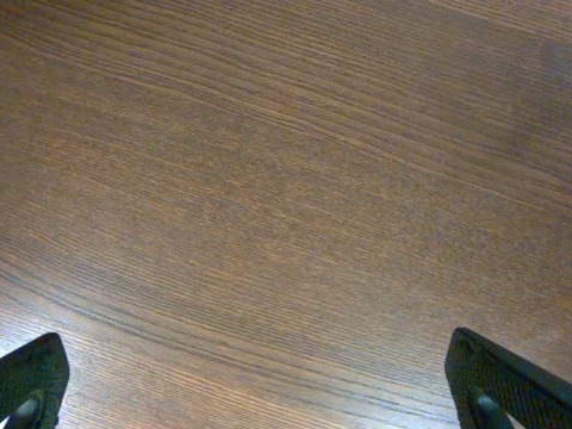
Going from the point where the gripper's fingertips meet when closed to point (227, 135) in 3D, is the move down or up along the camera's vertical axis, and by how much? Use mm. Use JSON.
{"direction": "up", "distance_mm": 87}

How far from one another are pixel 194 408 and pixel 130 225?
132 millimetres

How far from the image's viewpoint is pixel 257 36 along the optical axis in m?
0.255

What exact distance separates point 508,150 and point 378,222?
0.095 meters

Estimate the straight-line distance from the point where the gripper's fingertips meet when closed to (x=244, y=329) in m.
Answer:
0.170

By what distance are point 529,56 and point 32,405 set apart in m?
0.310

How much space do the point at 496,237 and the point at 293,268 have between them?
0.434 ft

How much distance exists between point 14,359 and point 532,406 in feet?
0.316

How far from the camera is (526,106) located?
10.13 inches

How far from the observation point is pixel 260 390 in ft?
0.848

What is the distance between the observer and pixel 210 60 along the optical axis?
0.837 ft

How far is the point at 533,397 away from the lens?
0.229 ft

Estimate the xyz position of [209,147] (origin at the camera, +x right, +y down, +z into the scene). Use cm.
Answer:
(-5.2, -4.5, 25.6)

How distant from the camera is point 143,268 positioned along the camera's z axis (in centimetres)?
25.7

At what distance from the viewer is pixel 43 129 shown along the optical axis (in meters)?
0.255

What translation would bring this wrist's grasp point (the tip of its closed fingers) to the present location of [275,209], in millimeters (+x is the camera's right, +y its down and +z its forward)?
(0, -37, 162)

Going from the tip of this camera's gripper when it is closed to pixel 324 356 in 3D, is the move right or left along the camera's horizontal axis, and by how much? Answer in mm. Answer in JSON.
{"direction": "right", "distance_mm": 33}

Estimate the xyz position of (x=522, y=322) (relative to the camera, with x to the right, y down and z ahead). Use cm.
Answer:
(15.3, 7.0, 25.9)

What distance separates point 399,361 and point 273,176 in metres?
0.147

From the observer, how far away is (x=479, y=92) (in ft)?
0.843

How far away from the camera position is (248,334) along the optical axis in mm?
258

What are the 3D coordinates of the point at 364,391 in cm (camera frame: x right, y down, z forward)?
(5.1, 11.7, 25.9)
